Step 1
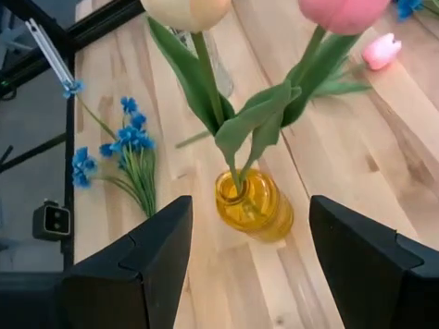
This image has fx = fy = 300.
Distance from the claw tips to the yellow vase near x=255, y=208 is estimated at 6.9 inches.
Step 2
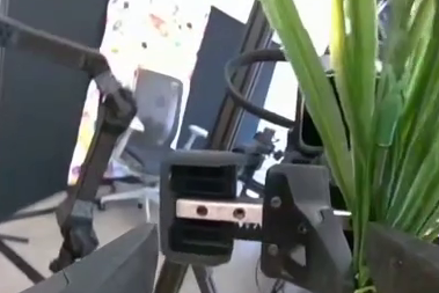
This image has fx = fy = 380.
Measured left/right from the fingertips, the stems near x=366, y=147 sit 1.1 inches to the right.
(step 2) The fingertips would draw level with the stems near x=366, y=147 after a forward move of 0.5 inches.
